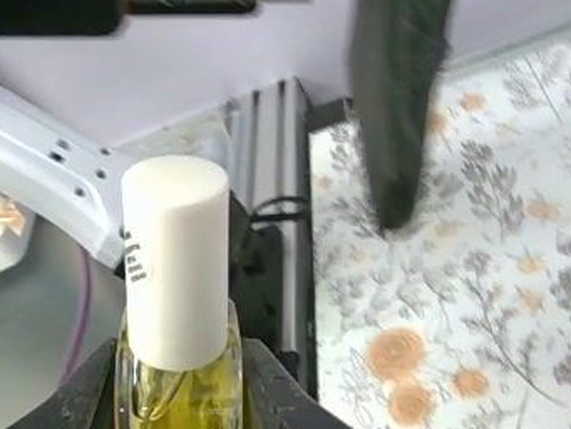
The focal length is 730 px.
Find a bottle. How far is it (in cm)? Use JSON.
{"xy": [181, 346], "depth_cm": 11.0}
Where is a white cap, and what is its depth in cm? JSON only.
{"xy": [171, 185], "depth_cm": 10.1}
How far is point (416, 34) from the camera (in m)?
0.114
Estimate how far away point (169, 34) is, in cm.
72.7
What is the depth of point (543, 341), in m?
0.439
